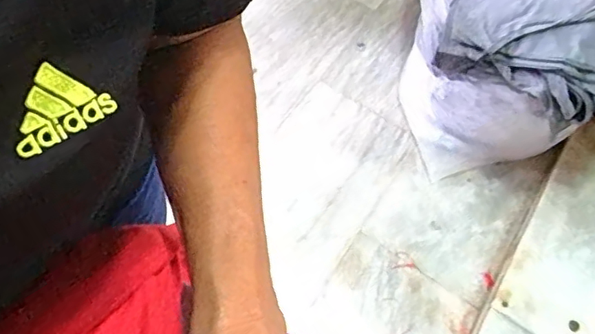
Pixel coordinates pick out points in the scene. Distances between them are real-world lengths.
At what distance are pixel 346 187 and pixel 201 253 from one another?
3.893ft

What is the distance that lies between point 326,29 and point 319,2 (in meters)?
0.102

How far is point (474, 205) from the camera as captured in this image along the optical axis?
1.363 metres

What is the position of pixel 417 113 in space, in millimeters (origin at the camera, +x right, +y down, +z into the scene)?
(304, -136, 1395)

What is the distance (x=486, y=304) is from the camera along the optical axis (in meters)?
1.200

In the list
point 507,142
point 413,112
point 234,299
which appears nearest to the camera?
point 234,299

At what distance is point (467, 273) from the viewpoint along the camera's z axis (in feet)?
4.170

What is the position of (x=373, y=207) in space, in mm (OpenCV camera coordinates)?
(185, 96, 1353)

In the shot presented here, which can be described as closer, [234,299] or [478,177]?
[234,299]

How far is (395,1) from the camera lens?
157.3 centimetres

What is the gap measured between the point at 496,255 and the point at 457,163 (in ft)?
0.753

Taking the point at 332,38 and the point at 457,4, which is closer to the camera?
the point at 457,4

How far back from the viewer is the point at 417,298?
1234 mm

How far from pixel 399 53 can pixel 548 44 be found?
478mm

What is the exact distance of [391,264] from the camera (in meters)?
1.264

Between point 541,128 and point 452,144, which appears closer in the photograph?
point 541,128

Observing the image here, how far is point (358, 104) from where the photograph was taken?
1435 mm

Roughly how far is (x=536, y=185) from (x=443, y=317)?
1.318ft

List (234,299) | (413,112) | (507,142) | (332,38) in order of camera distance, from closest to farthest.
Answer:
(234,299) < (507,142) < (413,112) < (332,38)

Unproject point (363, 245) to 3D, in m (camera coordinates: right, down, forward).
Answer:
(0.148, 0.175, 1.261)

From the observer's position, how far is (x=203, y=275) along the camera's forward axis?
25.6cm

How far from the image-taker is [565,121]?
108.6cm

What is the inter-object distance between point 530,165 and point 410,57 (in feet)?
1.375
